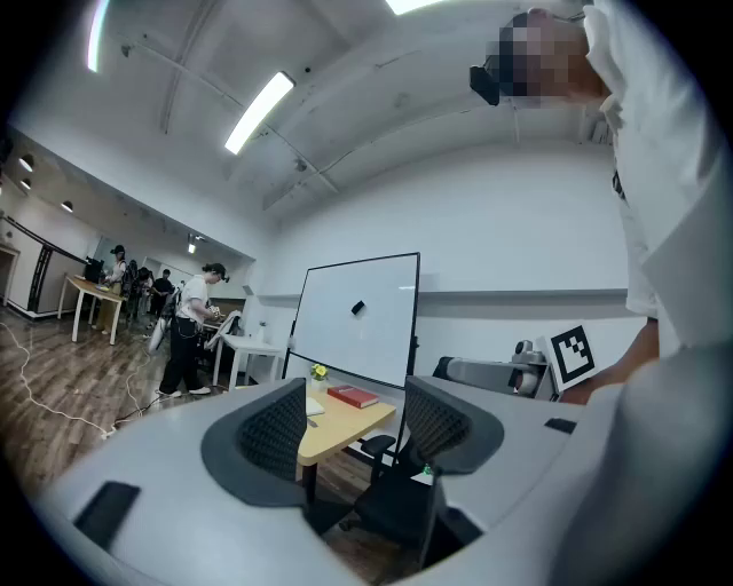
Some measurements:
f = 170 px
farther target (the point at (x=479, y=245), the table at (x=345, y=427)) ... point at (x=479, y=245)
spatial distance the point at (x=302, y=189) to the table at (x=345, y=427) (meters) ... 3.11
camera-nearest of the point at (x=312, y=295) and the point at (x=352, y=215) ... point at (x=312, y=295)
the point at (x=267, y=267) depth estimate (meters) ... 3.04
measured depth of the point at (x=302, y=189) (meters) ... 2.51
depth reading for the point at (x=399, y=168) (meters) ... 1.90
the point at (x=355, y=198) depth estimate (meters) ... 2.17
